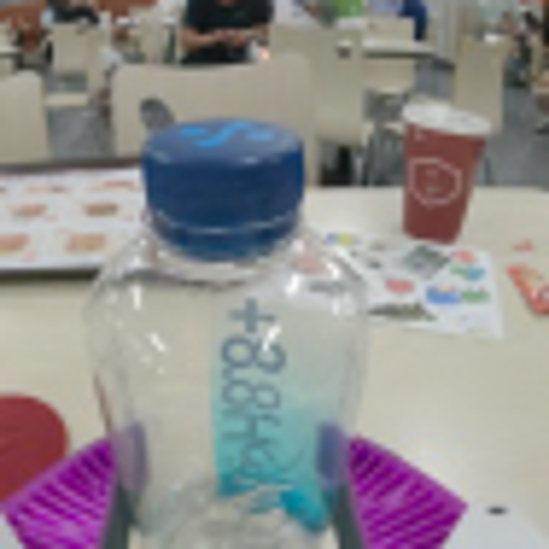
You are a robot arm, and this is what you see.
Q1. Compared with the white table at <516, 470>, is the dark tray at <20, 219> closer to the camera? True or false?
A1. False.

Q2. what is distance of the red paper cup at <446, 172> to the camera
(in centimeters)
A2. The depth is 46.2 cm.

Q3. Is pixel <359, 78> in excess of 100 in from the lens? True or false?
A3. False.

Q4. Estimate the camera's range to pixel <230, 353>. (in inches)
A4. Depth: 3.2 in.

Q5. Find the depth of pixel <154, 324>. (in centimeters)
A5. Depth: 8.3 cm.

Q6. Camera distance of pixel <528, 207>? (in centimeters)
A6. 60.1 cm or so.

